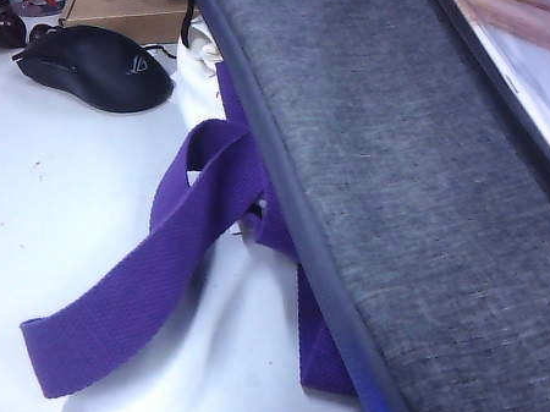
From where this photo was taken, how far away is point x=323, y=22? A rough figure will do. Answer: Point x=323, y=22 sits about 0.28 metres away.
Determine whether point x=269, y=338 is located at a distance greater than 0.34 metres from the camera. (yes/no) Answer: No
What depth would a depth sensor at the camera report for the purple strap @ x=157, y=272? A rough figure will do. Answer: Depth: 0.23 metres.
